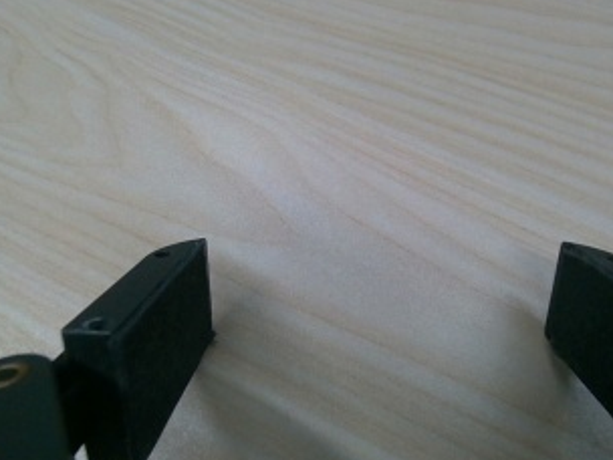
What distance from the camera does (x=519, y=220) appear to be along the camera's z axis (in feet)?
0.37

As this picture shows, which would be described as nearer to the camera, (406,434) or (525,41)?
(406,434)

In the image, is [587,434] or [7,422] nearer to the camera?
[7,422]

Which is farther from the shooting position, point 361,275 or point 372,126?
point 372,126

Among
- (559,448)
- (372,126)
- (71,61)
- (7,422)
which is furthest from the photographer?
(71,61)

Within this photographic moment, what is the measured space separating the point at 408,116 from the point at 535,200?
4.5cm

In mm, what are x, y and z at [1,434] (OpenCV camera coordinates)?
(-32, 22, 48)

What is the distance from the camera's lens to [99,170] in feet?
0.42

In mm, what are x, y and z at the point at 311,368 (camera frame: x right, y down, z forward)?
(1, 31, 98)

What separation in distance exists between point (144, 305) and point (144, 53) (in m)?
0.12

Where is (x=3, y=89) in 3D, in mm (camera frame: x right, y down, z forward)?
(-98, -46, 148)

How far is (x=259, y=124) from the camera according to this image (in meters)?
0.14

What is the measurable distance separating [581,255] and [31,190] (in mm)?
137

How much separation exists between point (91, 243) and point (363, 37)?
0.359ft

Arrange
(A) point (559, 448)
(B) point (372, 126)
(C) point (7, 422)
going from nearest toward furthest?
1. (C) point (7, 422)
2. (A) point (559, 448)
3. (B) point (372, 126)

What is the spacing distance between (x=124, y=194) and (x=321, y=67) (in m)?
0.07

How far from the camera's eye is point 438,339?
0.325ft

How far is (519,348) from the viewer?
0.10 m

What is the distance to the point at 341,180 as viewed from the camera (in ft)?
0.40

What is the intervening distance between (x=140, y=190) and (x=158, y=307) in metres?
0.07

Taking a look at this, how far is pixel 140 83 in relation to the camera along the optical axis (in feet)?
0.48

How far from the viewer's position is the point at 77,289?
11.1cm

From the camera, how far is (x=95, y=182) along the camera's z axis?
0.13 metres
